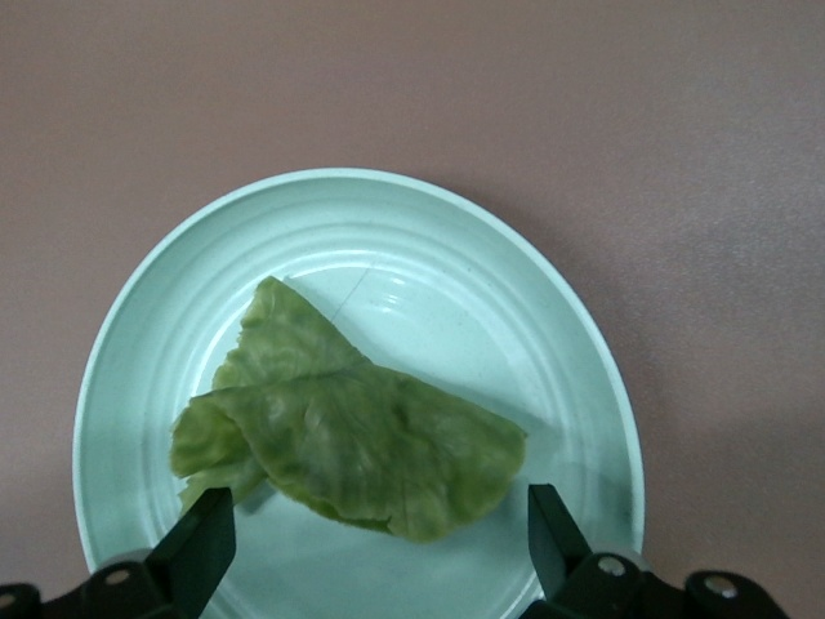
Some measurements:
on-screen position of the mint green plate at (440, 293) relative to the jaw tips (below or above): above
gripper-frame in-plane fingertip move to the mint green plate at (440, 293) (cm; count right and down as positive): (+1.9, -6.5)
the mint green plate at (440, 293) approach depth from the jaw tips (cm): 1.5
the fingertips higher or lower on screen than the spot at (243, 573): higher
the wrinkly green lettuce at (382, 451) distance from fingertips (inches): 0.9
